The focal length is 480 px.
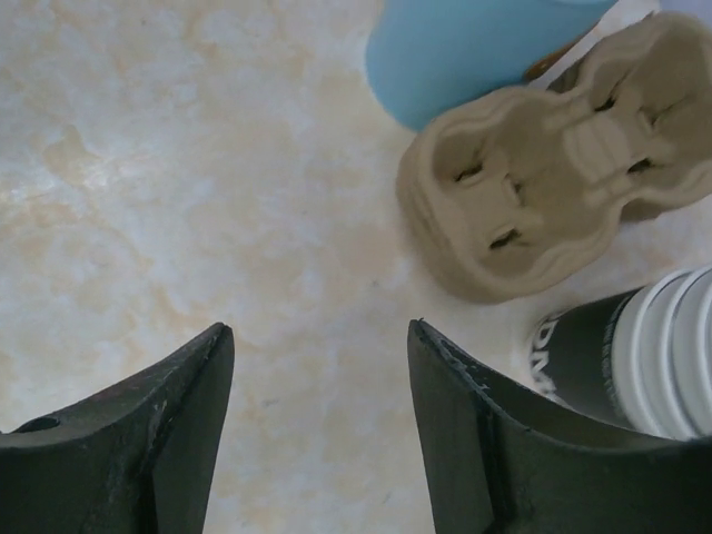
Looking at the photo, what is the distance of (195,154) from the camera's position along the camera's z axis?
0.297 meters

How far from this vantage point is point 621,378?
0.222 m

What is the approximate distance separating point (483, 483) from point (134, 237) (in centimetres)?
25.8

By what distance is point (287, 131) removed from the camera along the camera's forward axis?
313mm

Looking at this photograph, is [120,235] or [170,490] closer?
[170,490]

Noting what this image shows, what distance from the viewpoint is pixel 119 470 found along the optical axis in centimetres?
6.7

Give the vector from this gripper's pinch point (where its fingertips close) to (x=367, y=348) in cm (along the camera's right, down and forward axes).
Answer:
(1.8, 2.9, 15.3)

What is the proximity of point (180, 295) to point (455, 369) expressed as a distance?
0.216m

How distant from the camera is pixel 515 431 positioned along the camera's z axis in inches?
2.91

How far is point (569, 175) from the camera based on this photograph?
272 millimetres

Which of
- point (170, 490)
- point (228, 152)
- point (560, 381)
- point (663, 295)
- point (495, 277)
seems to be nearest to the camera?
point (170, 490)

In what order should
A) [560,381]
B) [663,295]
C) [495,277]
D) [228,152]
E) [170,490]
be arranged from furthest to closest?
[228,152] → [560,381] → [495,277] → [663,295] → [170,490]

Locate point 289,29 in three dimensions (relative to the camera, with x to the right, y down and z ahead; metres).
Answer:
(-0.045, -0.162, 0.326)

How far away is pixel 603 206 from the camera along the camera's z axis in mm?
271

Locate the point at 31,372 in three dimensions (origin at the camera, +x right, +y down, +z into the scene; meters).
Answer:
(-0.180, 0.058, 0.257)

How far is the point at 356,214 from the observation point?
0.314 metres

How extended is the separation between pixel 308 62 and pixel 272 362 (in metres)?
0.200

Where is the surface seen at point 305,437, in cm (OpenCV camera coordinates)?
(-3.0, 10.1, 28.4)

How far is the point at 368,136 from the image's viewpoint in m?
0.325

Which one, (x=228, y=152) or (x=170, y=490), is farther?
(x=228, y=152)

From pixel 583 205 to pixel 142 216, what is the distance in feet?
0.841

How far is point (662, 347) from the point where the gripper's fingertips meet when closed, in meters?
0.146

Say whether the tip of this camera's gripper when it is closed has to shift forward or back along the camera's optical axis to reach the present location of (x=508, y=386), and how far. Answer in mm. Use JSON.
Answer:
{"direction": "back", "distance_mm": 50}

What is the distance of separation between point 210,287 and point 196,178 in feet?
0.226

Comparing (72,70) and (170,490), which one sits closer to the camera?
(170,490)

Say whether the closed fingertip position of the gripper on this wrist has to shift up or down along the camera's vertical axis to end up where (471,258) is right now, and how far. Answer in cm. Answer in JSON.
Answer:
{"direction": "up", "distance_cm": 2.6}

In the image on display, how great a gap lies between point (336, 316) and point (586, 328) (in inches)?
5.53
